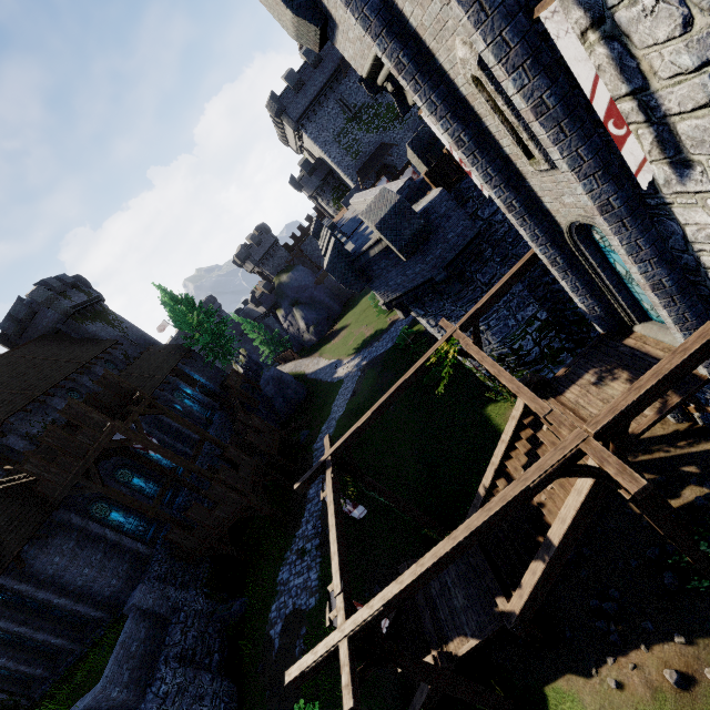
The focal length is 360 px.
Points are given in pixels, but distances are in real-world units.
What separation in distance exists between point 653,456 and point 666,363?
8609mm

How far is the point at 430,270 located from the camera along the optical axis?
44.8 feet

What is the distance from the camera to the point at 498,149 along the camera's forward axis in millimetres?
7832

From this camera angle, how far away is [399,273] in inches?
568

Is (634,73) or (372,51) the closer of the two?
(634,73)

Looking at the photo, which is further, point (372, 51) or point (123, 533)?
point (123, 533)

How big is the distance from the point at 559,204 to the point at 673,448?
9.46m

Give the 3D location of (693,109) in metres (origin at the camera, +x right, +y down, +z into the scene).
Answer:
(3.91, -2.84, 4.10)

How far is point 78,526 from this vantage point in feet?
63.7

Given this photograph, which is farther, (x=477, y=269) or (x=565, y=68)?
(x=477, y=269)

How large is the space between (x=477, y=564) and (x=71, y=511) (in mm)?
21687

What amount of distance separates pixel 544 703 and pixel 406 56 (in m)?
15.8

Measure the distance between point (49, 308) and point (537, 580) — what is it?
1764 inches

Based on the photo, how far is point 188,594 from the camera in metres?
19.7

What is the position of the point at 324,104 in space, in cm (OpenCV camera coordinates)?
(-345, -2830, 4016)

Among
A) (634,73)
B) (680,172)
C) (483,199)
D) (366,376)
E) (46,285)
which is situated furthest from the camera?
(46,285)

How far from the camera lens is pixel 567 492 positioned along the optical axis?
9.06 metres

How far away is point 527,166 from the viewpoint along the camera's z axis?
7531 millimetres

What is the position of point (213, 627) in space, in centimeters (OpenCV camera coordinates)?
(-756, 1455, 1897)

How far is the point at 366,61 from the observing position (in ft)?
26.9

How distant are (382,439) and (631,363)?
16.5m

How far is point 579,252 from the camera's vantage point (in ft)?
28.2

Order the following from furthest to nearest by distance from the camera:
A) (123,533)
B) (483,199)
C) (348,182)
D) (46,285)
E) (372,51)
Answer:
(348,182) > (46,285) > (123,533) > (483,199) > (372,51)
